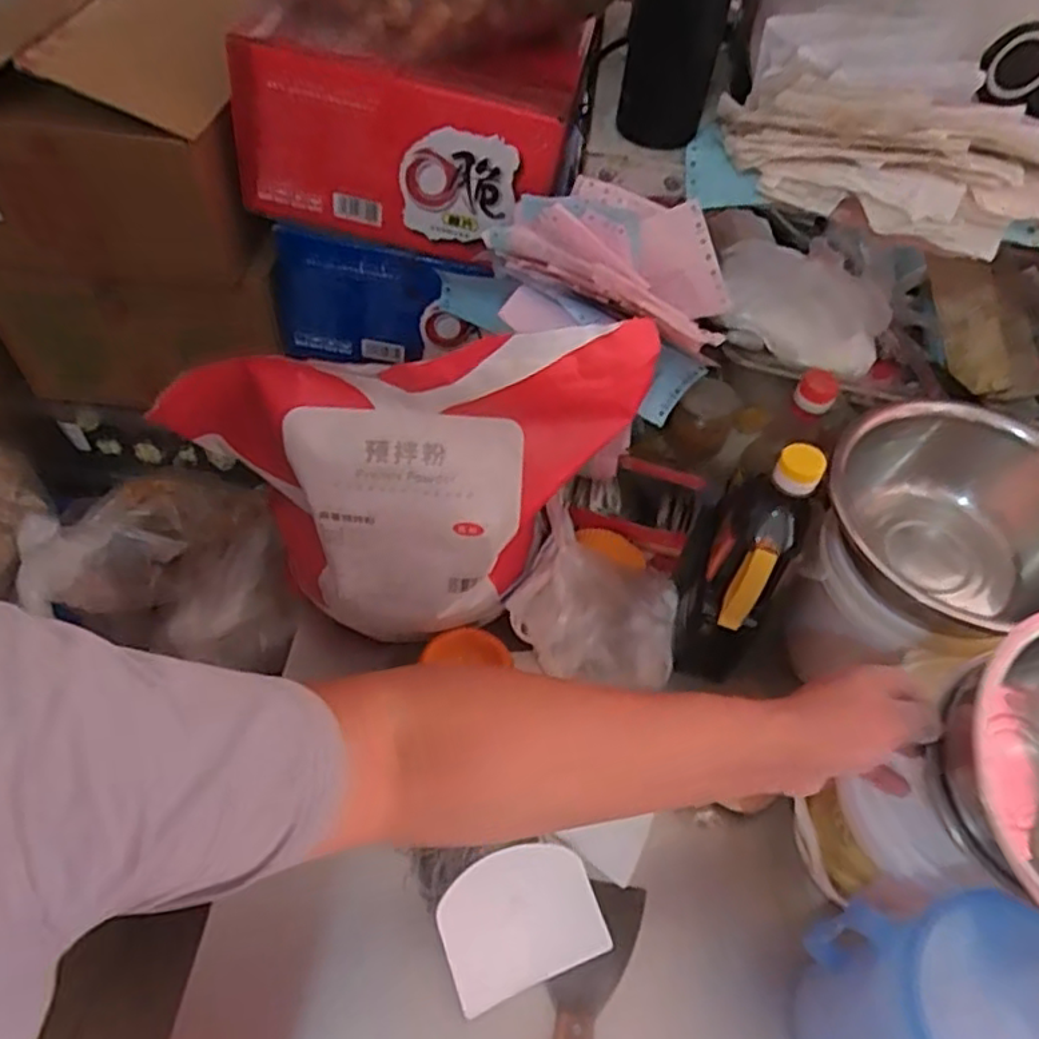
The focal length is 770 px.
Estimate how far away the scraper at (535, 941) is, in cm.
59.7
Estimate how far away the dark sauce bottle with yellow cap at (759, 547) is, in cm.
65.6
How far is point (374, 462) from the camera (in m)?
0.521
